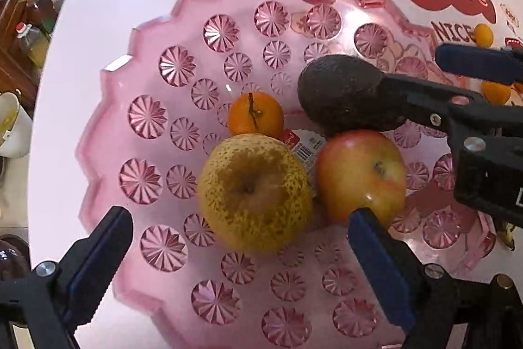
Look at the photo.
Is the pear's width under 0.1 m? Yes
